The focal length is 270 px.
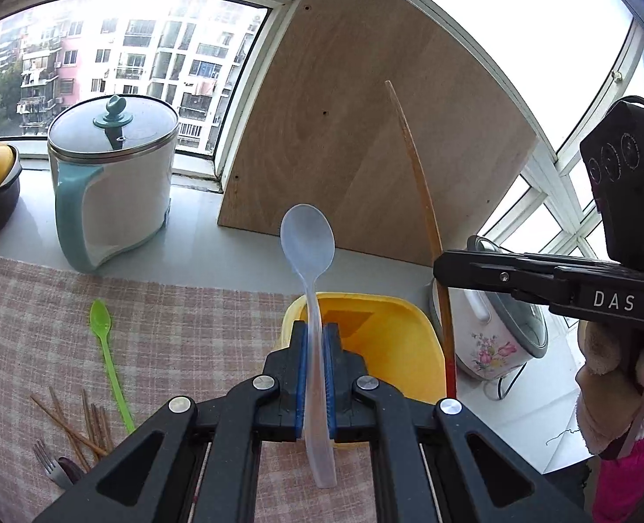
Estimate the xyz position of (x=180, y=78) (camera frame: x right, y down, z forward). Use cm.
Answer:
(-21.9, -28.9, 30.8)

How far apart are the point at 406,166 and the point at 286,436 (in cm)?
41.1

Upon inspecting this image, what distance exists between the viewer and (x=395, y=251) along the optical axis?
0.531 m

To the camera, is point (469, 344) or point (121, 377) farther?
point (469, 344)

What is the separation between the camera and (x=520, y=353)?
333mm

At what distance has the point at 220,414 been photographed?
0.062m

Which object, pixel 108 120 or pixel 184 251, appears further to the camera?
pixel 184 251

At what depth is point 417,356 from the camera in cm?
23.7

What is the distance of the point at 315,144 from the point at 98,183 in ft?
0.876

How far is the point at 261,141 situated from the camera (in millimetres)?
315

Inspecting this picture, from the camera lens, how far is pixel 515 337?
0.316m

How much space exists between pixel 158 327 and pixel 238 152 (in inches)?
9.16

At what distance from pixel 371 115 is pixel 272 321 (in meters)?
0.300

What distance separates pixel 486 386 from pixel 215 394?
502 mm

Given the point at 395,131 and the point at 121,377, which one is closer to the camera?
the point at 121,377

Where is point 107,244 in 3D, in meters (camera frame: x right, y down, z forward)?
(-0.244, -0.019, 0.236)

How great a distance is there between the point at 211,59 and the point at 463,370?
686 mm

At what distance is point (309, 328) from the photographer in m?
0.118

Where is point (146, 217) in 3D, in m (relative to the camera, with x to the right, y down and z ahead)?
(-0.207, -0.052, 0.267)

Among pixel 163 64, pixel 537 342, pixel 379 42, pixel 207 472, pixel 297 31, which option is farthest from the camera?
pixel 537 342

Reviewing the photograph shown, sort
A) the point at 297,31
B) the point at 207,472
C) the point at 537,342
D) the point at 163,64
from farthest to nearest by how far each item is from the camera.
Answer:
the point at 537,342
the point at 163,64
the point at 297,31
the point at 207,472

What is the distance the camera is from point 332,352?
96 millimetres

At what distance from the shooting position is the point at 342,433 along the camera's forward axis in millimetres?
66
